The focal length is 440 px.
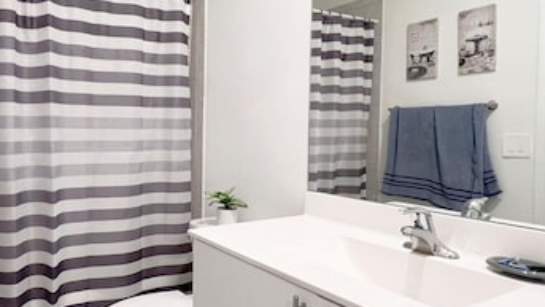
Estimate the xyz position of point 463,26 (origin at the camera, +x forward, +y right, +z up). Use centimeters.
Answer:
(136, 51, 35)

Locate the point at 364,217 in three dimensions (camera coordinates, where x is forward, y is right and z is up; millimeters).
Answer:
(1567, 300, -222)

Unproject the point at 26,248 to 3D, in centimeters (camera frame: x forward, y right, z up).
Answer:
(183, -114, -44)

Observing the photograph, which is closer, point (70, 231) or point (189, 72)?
point (70, 231)

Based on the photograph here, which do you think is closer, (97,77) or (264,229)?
(264,229)

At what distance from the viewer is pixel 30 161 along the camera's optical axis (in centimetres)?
185

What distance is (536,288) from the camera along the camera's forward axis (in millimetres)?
1011

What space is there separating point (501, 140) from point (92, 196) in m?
1.66

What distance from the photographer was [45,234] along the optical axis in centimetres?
188

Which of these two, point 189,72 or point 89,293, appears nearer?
point 89,293

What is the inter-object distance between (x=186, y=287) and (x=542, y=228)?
1714 millimetres

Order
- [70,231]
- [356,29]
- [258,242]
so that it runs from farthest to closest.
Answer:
[70,231] → [356,29] → [258,242]

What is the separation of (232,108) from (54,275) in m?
1.17

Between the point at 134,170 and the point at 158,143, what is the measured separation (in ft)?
0.62

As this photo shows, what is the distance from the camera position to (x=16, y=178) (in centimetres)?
180

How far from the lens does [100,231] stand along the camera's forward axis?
2045mm

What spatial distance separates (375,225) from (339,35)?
0.70 metres

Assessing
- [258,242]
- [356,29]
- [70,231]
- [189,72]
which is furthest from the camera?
[189,72]

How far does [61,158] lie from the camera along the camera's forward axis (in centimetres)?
193

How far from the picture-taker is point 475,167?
134cm

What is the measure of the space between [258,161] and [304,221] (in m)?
0.46

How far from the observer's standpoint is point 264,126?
1.95 metres

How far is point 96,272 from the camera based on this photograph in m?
2.04
